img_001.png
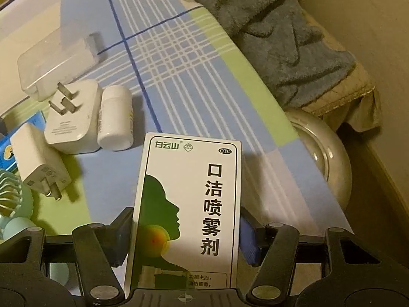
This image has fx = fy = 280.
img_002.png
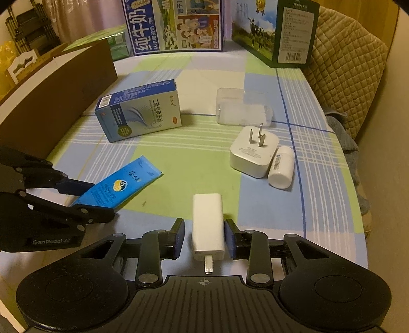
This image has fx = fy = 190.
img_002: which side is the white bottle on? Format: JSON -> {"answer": "right"}
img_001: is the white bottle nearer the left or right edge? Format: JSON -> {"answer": "left"}
